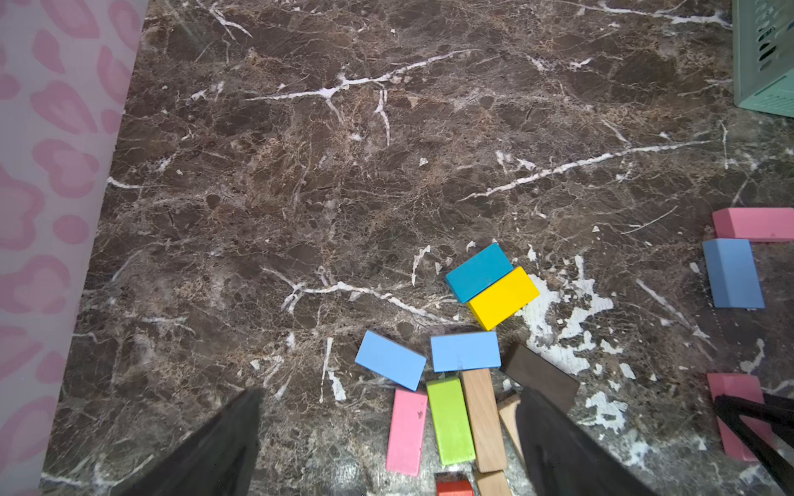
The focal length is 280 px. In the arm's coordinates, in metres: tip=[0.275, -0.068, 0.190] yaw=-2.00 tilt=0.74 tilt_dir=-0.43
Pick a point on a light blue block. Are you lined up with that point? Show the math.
Light blue block: at (384, 357)
Spot straight below the gripper: (388, 358)
Gap right in the image ~ -0.004 m
Gap up in the image ~ 0.001 m
Image right, in the arm's axes = (cos(yaw), sin(yaw)) = (cos(-2.00), sin(-2.00)) = (-0.416, -0.909)
Image up, in the arm's axes = (-sin(yaw), cos(yaw)) = (0.909, -0.416)
Move = gap right * image right + gap up * image up = -0.004 * (-0.416, -0.909) + 0.001 * (0.909, -0.416) = (0.003, 0.003) m
Target = tip + move = (0.275, -0.068) + (0.003, 0.003) = (0.278, -0.065) m
Length of the move = sqrt(0.003**2 + 0.003**2) = 0.004 m
Lined up (within 0.02 m)? 0.004 < 0.02, so yes
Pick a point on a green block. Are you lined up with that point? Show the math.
Green block: at (445, 391)
Spot straight below the gripper: (388, 358)
Gap right in the image ~ 0.050 m
Gap up in the image ~ -0.025 m
Image right, in the arm's axes = (cos(yaw), sin(yaw)) = (cos(-2.00), sin(-2.00)) = (-0.416, -0.909)
Image up, in the arm's axes = (-sin(yaw), cos(yaw)) = (0.909, -0.416)
Move = gap right * image right + gap up * image up = 0.050 * (-0.416, -0.909) + (-0.025) * (0.909, -0.416) = (-0.044, -0.035) m
Target = tip + move = (0.275, -0.068) + (-0.044, -0.035) = (0.231, -0.103) m
Length of the move = sqrt((-0.044)**2 + (-0.035)**2) = 0.056 m
Lined up (within 0.02 m)? 0.056 >= 0.02, so no
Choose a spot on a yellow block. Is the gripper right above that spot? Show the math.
Yellow block: at (505, 296)
Spot straight below the gripper: (388, 358)
Gap right in the image ~ 0.111 m
Gap up in the image ~ 0.052 m
Image right, in the arm's axes = (cos(yaw), sin(yaw)) = (cos(-2.00), sin(-2.00)) = (-0.416, -0.909)
Image up, in the arm's axes = (-sin(yaw), cos(yaw)) = (0.909, -0.416)
Move = gap right * image right + gap up * image up = 0.111 * (-0.416, -0.909) + 0.052 * (0.909, -0.416) = (0.001, -0.123) m
Target = tip + move = (0.275, -0.068) + (0.001, -0.123) = (0.276, -0.191) m
Length of the move = sqrt(0.001**2 + (-0.123)**2) = 0.123 m
Lined up (within 0.02 m)? 0.123 >= 0.02, so no
